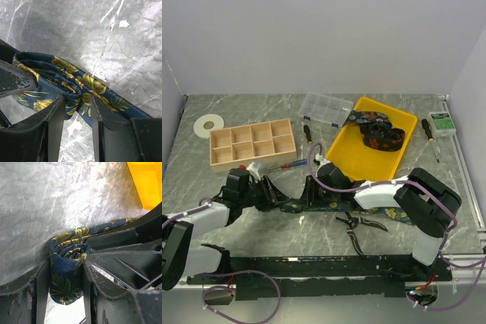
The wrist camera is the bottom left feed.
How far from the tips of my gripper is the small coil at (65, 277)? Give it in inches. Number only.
0.9
